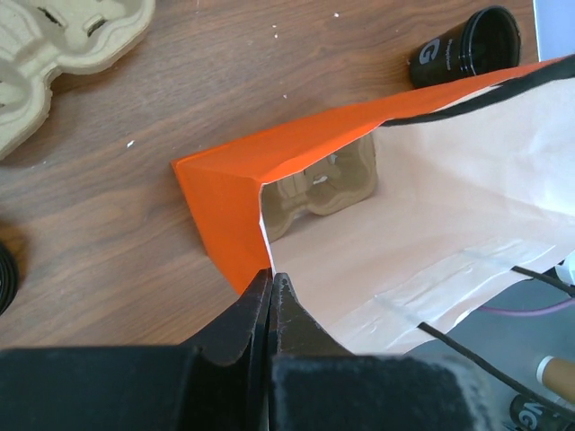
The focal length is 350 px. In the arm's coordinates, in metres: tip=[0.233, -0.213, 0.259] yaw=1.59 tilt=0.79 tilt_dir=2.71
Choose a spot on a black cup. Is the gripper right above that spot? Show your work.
Black cup: at (483, 45)
Going straight down, the gripper lands at: (253, 261)
Offset right in the image ≈ 0.352 m
Offset up in the image ≈ 0.197 m
Image right, in the arm's axes = (cos(yaw), sin(yaw)) = (cos(1.59), sin(1.59)) = (-0.019, 1.000)
Image up, in the arm's axes = (-sin(yaw), cos(yaw)) = (-1.000, -0.019)
Move = offset right × image right + offset up × image up = 0.352 × (-0.019, 1.000) + 0.197 × (-1.000, -0.019) = (-0.204, 0.348) m
Target = tip + move = (0.233, -0.213) + (-0.204, 0.348) = (0.029, 0.135) m
Distance to move = √((-0.204)² + 0.348²) = 0.403 m
Lined up (within 0.02 m)? 0.403 ≥ 0.02, so no
